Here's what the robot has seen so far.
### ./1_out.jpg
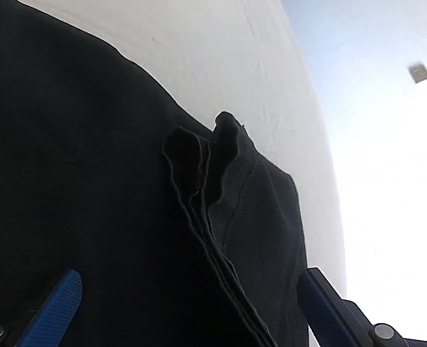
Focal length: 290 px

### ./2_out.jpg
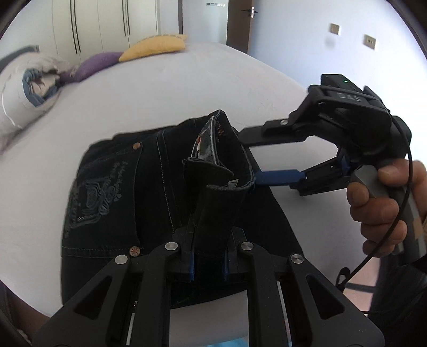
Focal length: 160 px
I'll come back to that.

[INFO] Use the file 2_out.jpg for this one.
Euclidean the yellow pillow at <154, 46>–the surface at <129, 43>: 4.7 ft
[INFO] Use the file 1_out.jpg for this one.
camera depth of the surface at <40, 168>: 0.4 ft
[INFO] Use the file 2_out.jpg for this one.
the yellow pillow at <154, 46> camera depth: 2.6 ft
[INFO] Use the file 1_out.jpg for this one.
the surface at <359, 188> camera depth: 3.9 ft
